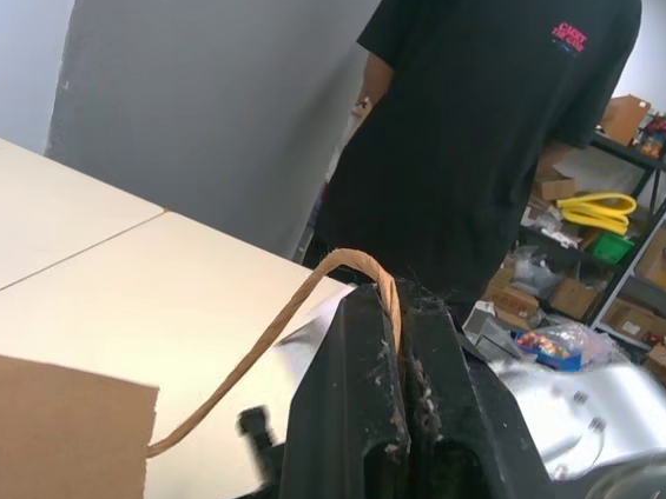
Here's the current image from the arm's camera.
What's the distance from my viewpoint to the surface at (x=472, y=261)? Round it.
90 centimetres.
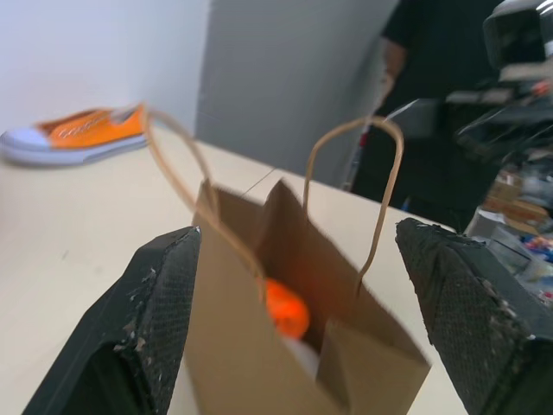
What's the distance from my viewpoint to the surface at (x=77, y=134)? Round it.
59 centimetres.
